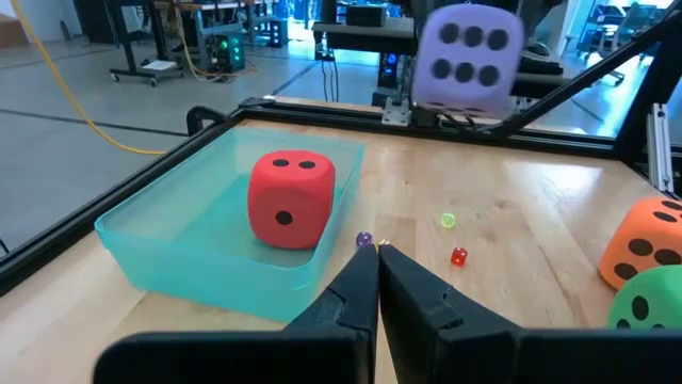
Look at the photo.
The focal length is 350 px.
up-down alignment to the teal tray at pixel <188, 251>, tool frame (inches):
3.0 down
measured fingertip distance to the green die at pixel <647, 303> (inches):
9.9
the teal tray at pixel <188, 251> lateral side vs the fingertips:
left
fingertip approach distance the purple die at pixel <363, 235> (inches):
9.5
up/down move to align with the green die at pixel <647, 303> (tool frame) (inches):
3.9 down
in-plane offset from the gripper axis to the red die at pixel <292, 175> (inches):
2.3 to the left, 1.4 down
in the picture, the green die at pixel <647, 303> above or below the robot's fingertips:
below
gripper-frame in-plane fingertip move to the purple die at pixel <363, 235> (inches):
0.4 to the right, 4.4 down
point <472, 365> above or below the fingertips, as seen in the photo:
below
